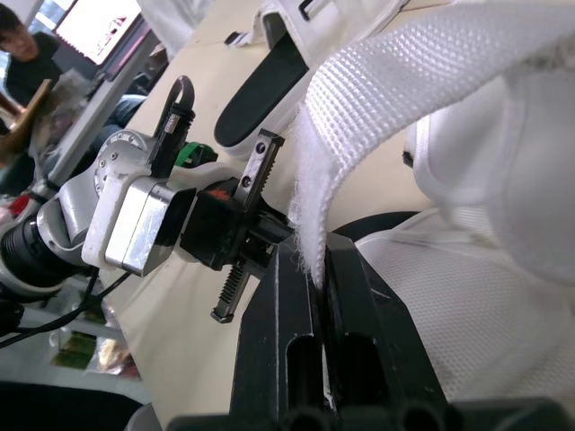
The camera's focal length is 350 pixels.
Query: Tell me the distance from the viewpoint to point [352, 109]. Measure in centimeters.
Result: In this image, the depth of point [352, 109] is roughly 7 cm.
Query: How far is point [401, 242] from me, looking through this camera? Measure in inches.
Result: From where the picture was taken, point [401, 242] is about 7 in away.
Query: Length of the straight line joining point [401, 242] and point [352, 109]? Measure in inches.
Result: As the crow flies, point [401, 242] to point [352, 109] is 4 in.
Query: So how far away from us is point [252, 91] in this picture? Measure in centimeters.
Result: Point [252, 91] lies at roughly 35 cm from the camera.
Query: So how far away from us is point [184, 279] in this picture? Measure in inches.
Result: The distance between the lens and point [184, 279] is 12 in.
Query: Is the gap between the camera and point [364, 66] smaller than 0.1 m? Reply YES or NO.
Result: YES
